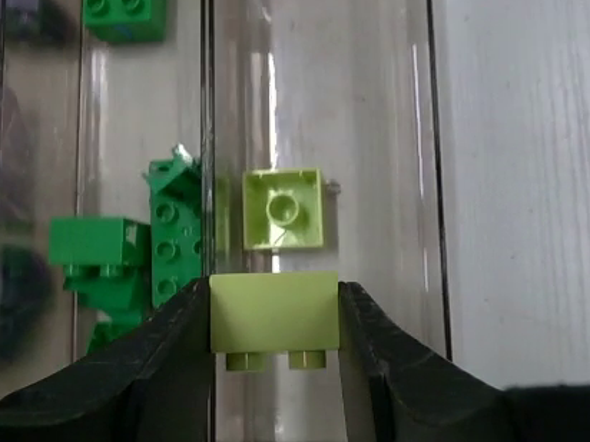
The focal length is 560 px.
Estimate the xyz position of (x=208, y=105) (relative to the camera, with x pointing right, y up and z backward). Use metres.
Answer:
(-0.030, 0.040, -0.194)

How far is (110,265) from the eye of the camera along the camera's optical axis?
21.8 cm

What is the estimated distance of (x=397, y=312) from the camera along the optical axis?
23.6 centimetres

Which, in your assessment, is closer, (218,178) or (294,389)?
(218,178)

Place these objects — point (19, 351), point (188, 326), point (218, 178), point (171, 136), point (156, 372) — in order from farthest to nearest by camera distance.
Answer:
point (171, 136) > point (19, 351) > point (218, 178) > point (188, 326) > point (156, 372)

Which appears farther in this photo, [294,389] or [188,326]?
[294,389]

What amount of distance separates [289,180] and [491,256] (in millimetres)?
91

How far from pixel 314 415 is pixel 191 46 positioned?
175mm

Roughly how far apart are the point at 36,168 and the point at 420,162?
0.164 m

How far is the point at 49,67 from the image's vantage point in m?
0.249

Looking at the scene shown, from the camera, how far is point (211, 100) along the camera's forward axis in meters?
0.194

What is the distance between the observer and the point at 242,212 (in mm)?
231

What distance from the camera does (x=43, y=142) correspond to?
243 millimetres

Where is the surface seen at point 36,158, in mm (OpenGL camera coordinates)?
(-109, 26, -236)

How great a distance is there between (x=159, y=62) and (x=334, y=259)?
4.84 inches

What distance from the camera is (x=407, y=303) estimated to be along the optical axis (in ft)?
0.775

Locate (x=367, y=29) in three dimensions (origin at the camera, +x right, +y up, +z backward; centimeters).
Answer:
(3.3, 8.6, -25.4)

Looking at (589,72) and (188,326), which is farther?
(589,72)

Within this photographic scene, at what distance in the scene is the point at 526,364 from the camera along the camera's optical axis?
0.746ft

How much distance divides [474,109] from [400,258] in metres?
0.073

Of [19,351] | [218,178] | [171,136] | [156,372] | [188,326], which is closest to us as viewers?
[156,372]

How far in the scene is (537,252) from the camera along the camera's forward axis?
0.763 feet

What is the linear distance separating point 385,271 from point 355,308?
0.124m
